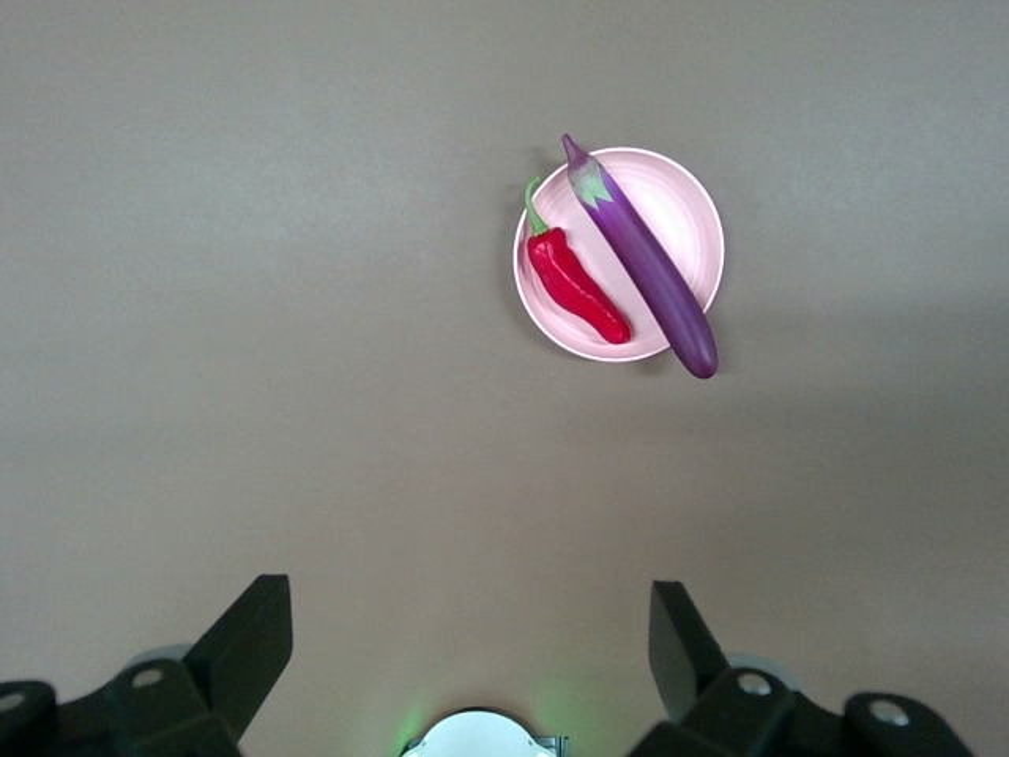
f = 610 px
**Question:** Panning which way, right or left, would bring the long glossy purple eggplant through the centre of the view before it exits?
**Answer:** right

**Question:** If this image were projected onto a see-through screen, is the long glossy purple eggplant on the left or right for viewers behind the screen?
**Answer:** left

